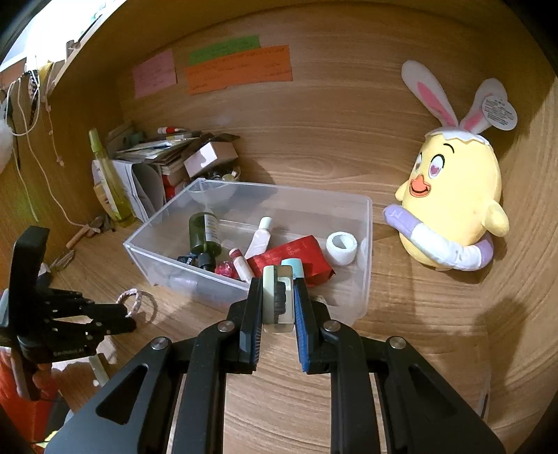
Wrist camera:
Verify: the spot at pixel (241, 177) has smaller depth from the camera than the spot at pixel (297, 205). no
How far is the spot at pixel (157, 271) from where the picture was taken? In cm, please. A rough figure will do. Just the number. 22
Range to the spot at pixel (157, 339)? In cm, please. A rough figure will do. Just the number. 6
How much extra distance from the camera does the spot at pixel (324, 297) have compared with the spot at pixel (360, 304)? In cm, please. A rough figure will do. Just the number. 9
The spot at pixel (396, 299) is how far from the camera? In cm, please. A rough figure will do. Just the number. 21
